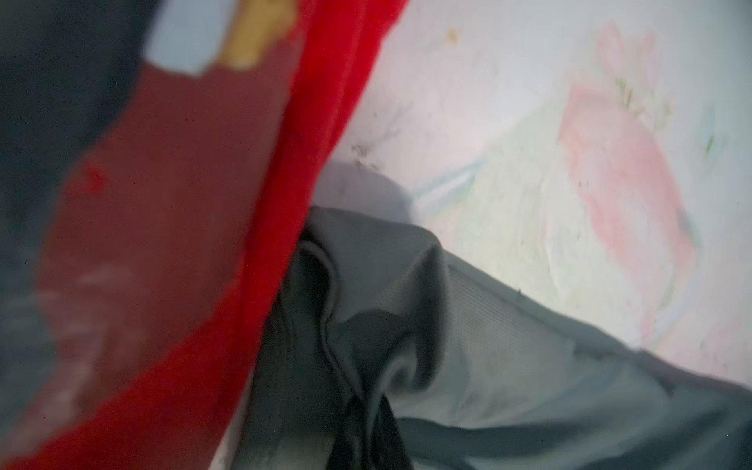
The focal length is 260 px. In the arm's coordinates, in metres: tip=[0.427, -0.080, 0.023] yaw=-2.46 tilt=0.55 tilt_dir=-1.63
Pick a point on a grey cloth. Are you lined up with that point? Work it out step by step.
Grey cloth: pixel (510, 385)
Where the gripper would land: (354, 392)
Offset right in the image ≈ 0.079 m
Offset up in the image ≈ -0.011 m (measured in the arm's xy plane; from this camera angle, the point appears above the landing spot)
Image right, in the arm's axes = (cos(yaw), sin(yaw)) = (cos(-2.46), sin(-2.46)) = (-0.777, -0.630)
Image up, in the arm's axes = (-sin(yaw), cos(yaw)) = (0.630, -0.777)
Move = offset right × image right + offset up × image up = 0.079 × (-0.777, -0.630) + (-0.011) × (0.630, -0.777) = (-0.068, -0.041) m
New position = tip + move = (0.427, -0.080) + (-0.068, -0.041) = (0.359, -0.121) m
Length of the move = √((-0.068)² + (-0.041)²) = 0.079 m
Lined up (within 0.02 m)? 0.079 ≥ 0.02, so no
